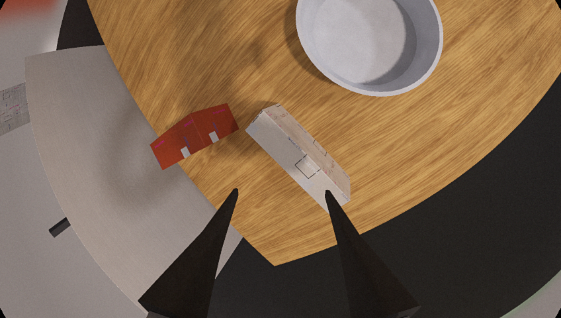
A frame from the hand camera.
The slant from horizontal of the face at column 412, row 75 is 85 degrees.
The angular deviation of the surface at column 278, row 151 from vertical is 90 degrees.
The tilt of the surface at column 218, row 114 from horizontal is 90 degrees.
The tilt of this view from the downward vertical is 29 degrees.
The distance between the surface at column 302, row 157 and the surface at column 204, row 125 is 115 mm.
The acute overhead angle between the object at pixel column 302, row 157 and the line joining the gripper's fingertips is 42 degrees.
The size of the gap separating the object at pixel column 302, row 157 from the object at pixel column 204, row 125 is 41 mm.
